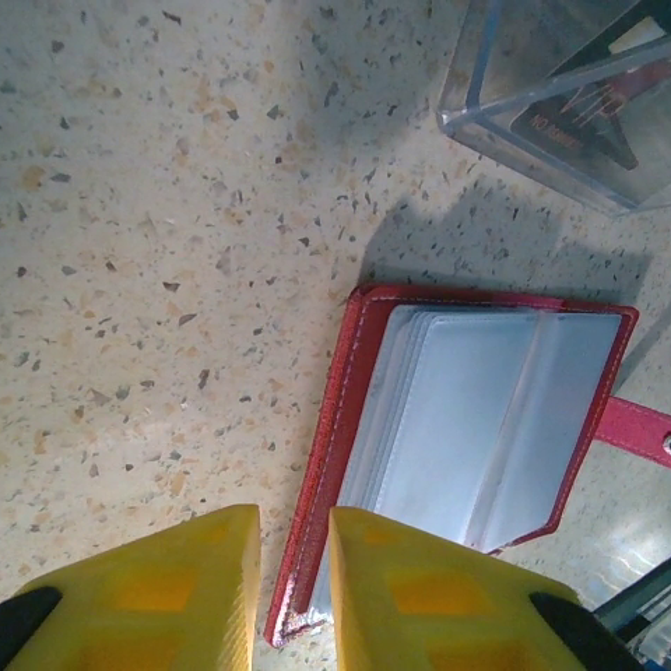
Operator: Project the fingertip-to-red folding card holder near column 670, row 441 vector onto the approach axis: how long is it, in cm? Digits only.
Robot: 11.4
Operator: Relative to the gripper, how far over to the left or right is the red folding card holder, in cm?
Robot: right: 15.6
